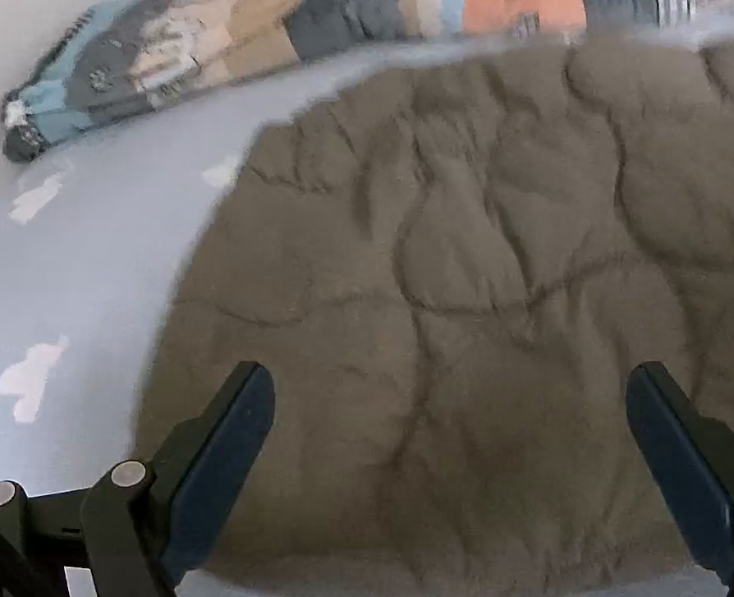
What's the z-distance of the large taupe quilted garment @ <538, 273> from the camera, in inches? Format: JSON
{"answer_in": 6.9}

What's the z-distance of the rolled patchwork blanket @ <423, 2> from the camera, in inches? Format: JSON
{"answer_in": 24.8}

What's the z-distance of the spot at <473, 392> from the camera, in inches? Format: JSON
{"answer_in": 6.4}

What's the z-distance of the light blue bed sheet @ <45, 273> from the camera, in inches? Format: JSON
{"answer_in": 19.2}

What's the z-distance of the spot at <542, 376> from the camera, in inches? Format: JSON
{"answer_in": 6.1}

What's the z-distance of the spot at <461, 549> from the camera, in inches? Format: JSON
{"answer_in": 5.7}

